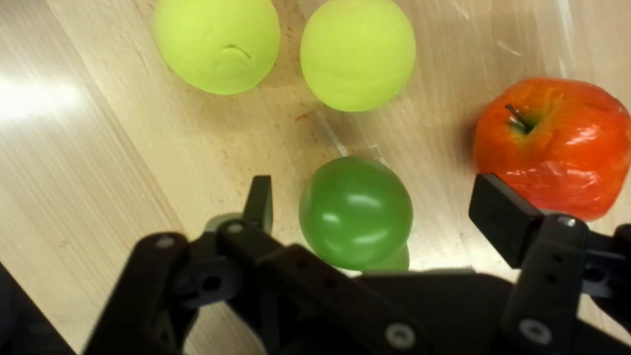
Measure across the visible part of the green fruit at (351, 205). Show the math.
Actual size ~ 6.6 cm
Edges: (329, 162), (380, 262)
Size in pixels = sqrt((380 - 329)**2 + (262 - 162)**2) = 112 px
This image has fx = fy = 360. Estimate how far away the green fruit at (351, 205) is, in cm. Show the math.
Distance = focal length * actual size / size in pixels = 360 * 6.6 / 112 = 21.2 cm
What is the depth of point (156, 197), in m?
0.244
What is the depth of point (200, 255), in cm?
10.5
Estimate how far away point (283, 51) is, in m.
0.235
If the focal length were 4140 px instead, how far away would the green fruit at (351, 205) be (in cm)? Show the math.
Distance = focal length * actual size / size in pixels = 4140 * 6.6 / 112 = 244.0 cm
